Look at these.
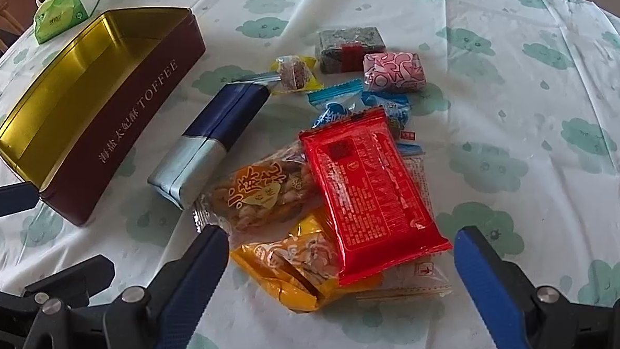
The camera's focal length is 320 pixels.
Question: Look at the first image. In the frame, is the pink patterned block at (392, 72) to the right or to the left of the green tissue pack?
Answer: Right.

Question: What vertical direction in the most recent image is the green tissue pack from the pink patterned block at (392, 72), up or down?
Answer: Up.

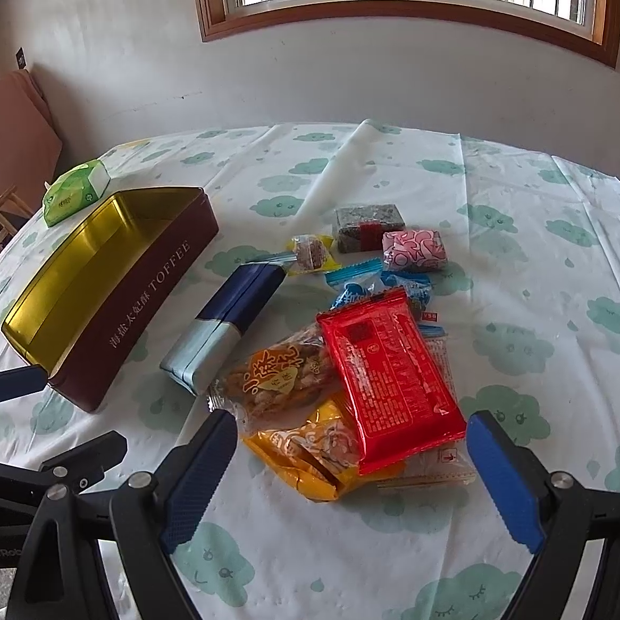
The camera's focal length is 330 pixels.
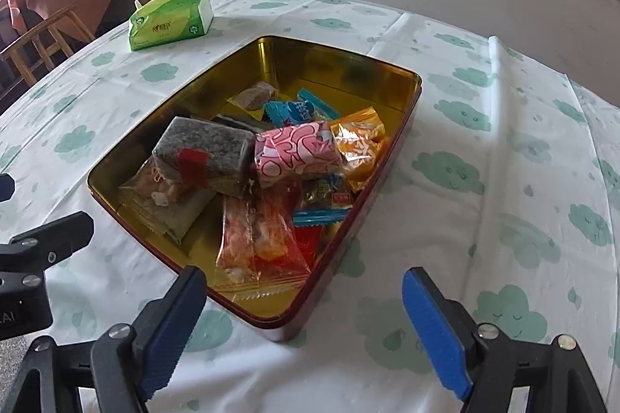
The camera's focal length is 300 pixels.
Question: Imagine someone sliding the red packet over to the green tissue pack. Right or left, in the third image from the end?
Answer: Left.

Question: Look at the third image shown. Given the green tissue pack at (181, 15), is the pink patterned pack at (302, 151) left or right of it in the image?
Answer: Right.

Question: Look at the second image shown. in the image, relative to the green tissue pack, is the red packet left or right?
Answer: Right.

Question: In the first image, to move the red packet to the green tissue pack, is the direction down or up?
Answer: Up.

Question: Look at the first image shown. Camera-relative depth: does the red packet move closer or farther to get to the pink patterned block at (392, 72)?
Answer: Farther.

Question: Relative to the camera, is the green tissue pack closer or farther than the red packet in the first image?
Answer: Farther.

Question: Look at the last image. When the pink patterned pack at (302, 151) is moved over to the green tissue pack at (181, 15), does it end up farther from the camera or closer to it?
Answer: Farther.

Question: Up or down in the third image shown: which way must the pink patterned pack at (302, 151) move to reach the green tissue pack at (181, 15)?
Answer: Up.

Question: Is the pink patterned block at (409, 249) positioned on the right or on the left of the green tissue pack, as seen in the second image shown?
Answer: Right.

